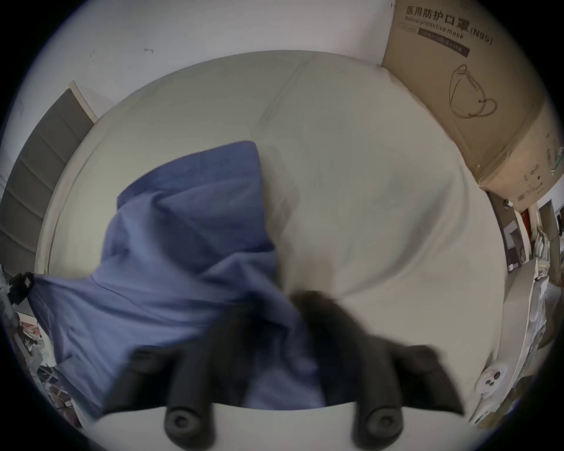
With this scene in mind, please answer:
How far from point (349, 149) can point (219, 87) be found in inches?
10.25

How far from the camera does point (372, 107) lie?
18.7cm

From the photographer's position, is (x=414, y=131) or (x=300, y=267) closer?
(x=300, y=267)

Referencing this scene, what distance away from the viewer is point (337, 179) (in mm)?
134

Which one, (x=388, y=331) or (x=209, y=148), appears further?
(x=209, y=148)

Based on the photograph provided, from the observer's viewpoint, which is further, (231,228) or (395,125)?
(395,125)

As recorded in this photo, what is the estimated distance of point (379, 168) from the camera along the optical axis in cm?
14.0

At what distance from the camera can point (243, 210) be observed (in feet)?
0.405

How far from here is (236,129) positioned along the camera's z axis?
163 mm

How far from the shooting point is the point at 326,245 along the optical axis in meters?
0.114

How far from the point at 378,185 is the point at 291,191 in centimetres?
8.0

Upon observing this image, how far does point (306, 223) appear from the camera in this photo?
120mm

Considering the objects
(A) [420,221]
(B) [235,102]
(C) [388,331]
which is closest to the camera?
(C) [388,331]

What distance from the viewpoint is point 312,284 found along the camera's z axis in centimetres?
10.5

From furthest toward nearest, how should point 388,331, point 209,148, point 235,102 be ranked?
point 235,102
point 209,148
point 388,331

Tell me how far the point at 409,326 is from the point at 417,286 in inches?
1.31

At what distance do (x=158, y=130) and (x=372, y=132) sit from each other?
0.301 meters

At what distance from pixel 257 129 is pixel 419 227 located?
189mm

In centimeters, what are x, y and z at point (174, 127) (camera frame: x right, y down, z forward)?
(-15.4, -14.1, 17.9)

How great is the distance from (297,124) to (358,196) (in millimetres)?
107

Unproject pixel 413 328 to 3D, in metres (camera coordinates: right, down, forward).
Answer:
(0.103, 0.080, 0.087)

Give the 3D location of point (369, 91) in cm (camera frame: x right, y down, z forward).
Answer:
(16.3, -24.8, 21.4)

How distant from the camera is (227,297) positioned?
0.098 metres
